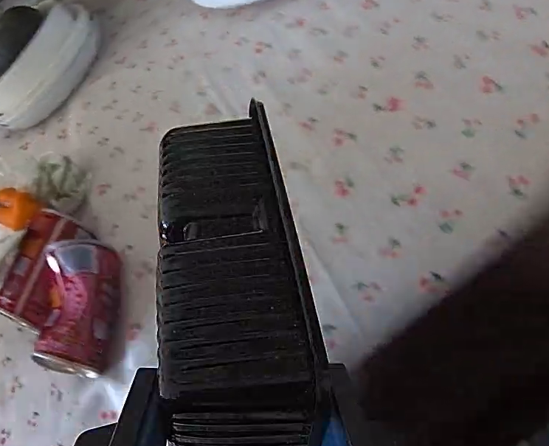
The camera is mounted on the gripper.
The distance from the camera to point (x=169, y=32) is 20.9 inches.
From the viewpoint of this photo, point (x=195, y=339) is 4.2 inches away.
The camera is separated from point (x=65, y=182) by 17.1 inches.
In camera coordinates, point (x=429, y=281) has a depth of 9.8 inches.
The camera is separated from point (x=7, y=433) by 13.5 inches.
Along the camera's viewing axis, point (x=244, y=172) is 5.7 inches out.
